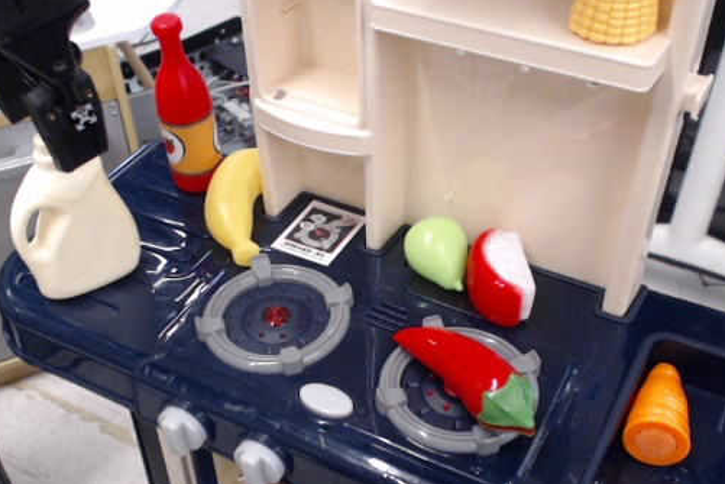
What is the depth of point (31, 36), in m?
0.393
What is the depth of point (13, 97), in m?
0.457
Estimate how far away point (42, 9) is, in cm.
39.1
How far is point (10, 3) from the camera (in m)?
0.379
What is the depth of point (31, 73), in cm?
40.6
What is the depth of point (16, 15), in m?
0.384
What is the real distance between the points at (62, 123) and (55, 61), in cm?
3.1
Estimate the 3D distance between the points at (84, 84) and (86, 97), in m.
0.007
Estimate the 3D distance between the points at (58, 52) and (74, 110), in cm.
2.5
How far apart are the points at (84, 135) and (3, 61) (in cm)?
6.1
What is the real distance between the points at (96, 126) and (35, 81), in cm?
3.4
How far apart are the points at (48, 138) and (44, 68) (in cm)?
4.0
